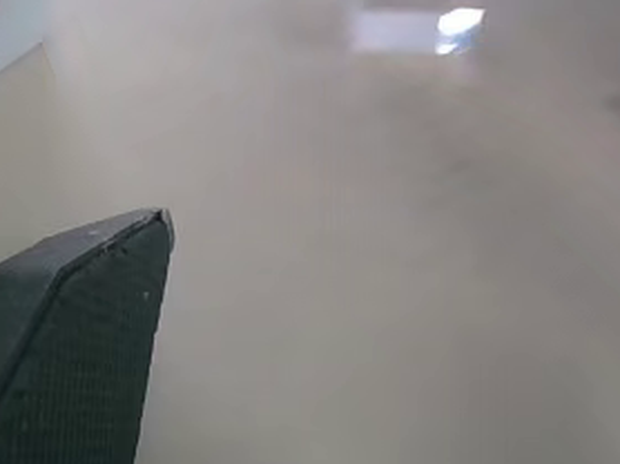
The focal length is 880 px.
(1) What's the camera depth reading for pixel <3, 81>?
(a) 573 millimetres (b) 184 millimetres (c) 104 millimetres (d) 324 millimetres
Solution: b
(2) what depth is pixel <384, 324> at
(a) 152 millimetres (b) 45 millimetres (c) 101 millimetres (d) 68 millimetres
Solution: a
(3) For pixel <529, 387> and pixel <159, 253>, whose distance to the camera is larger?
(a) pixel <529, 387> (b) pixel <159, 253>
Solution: a
